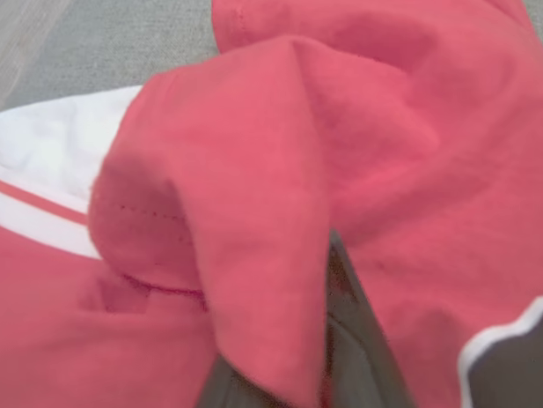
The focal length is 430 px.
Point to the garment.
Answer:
[354, 129]

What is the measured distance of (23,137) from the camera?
0.494ft

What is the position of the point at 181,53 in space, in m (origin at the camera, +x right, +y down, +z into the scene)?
(-0.037, -0.062, 0.179)

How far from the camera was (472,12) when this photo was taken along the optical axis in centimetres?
14.1

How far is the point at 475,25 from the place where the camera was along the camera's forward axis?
124mm

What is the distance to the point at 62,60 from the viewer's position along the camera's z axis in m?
0.189

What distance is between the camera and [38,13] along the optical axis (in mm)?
693

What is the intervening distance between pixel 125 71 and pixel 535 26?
17.1 centimetres

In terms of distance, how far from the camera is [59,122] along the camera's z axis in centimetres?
15.3

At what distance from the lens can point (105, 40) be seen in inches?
7.49

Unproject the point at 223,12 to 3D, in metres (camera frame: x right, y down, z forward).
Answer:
(-0.017, -0.068, 0.154)

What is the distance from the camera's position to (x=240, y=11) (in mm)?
151
